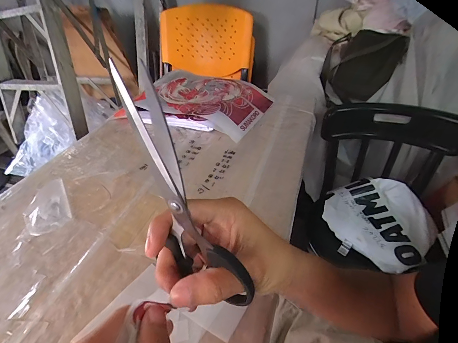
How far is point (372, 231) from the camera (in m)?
0.77
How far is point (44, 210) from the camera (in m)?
0.46
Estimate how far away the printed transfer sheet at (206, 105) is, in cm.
74.1
